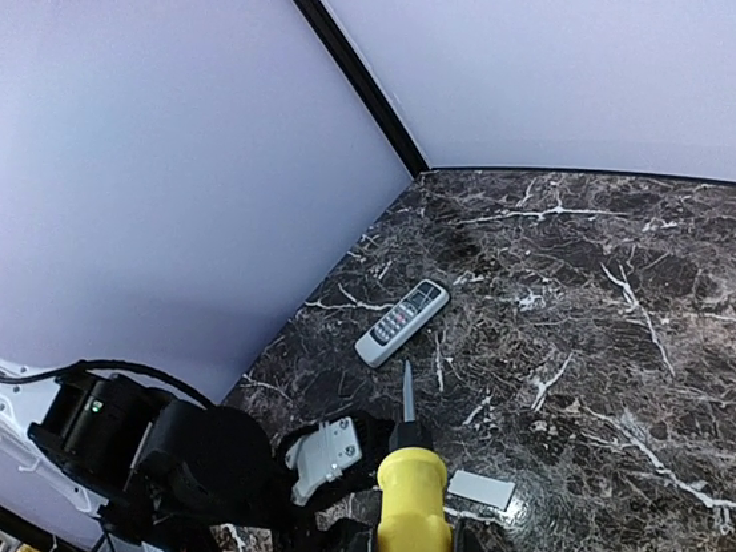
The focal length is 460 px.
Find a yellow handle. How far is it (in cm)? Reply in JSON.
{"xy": [418, 548], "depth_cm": 8.2}
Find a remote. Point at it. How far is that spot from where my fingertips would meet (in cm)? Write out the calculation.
Where the fingertips would meet: pixel (414, 551), depth ≈ 9.4 cm
Remote: pixel (427, 298), depth ≈ 57.7 cm
Ahead = object depth − fingertip depth = 57.7 − 9.4 = 48.3 cm
Right of the fingertips ≈ 1.8 cm
Down from the fingertips ≈ -7.9 cm
Total distance = √(ahead² + right² + down²) = √(48.3² + 1.8² + (-7.9)²) = 49.0 cm
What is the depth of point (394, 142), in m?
0.867
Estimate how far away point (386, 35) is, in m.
0.663
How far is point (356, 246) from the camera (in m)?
0.801
